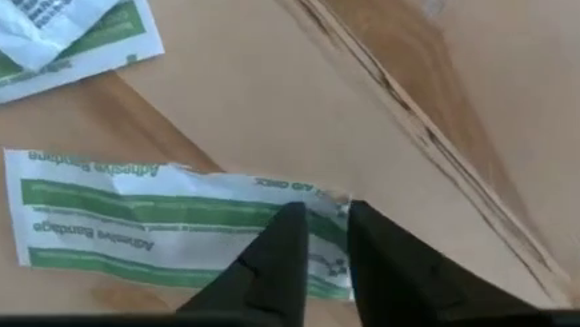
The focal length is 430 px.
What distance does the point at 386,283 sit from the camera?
0.07m

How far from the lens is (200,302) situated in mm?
62

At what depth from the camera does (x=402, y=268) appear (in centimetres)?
7.0

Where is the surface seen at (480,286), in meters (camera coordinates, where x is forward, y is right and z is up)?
(0.065, 0.028, -0.018)

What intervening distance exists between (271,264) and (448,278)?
0.03m

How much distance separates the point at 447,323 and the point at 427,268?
0.02m

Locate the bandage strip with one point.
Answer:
(164, 224)

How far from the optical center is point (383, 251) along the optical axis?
0.08m

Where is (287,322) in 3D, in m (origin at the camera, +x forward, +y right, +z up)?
(0.065, 0.000, -0.023)

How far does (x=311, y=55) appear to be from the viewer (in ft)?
0.31

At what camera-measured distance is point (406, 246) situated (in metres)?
0.08

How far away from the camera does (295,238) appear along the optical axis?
0.278 ft

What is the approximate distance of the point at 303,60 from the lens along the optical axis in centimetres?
9.5
